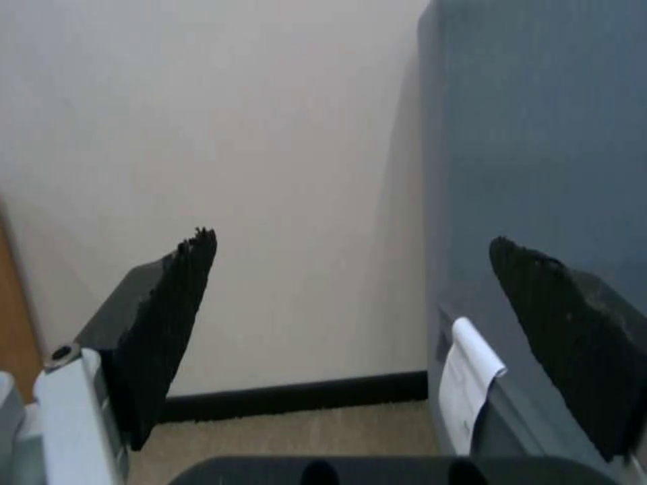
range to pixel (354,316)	68.5 cm
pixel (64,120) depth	62.9 cm
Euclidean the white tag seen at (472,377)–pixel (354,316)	41.2 cm
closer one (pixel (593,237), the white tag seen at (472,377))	the white tag seen at (472,377)
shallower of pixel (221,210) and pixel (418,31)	pixel (418,31)
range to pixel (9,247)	66.7 cm
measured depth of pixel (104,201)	65.6 cm
